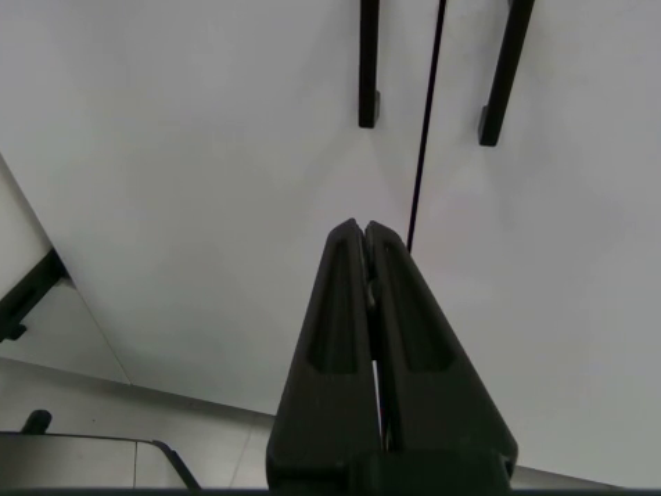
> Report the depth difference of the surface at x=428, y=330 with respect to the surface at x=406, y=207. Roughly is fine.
approx. -10 in
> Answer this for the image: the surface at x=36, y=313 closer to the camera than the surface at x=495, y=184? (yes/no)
no
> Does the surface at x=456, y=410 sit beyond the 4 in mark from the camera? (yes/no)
no
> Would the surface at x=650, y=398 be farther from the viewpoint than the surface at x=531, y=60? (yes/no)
yes
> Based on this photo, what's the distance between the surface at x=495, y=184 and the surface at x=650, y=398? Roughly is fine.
approx. 12 in
